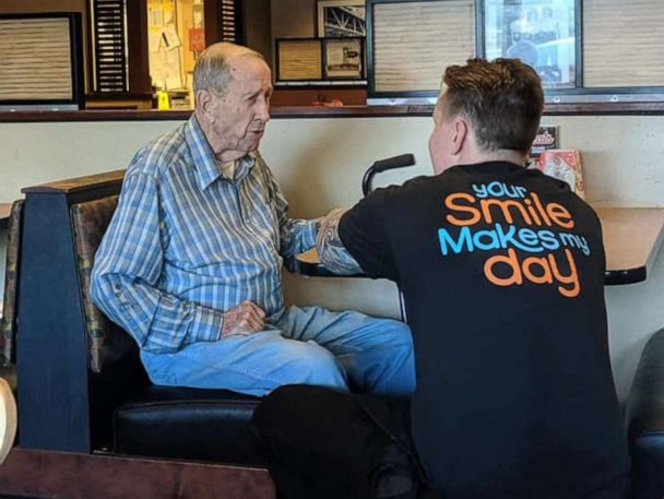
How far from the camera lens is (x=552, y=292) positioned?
1.53 m

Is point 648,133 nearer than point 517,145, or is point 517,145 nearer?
point 517,145

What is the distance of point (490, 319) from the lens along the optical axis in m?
1.51

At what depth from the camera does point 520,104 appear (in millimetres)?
1682

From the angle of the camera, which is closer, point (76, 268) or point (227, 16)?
point (76, 268)

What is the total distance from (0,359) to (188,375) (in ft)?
2.23

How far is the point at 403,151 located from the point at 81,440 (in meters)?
1.32

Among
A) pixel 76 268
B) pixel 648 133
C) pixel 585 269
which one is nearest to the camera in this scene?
pixel 585 269

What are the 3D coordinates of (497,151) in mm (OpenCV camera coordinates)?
(280, -167, 1688)

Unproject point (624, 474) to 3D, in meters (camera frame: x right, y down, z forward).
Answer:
(0.47, 0.36, 1.60)

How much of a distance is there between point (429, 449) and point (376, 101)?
1711mm

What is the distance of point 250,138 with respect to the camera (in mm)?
2346

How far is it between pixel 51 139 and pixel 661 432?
2149 millimetres

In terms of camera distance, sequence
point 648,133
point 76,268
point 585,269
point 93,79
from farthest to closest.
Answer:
point 93,79 → point 648,133 → point 76,268 → point 585,269

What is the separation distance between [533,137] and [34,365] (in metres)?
1.25

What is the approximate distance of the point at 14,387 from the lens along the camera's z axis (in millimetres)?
2371

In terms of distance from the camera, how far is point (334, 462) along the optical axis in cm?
173

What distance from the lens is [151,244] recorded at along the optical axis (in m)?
2.14

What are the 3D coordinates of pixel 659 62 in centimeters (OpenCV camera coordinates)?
(97, -55, 295)

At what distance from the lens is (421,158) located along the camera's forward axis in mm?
3033

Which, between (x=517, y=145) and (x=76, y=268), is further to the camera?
(x=76, y=268)

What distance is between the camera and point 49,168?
3.27m

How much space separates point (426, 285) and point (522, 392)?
0.72 feet
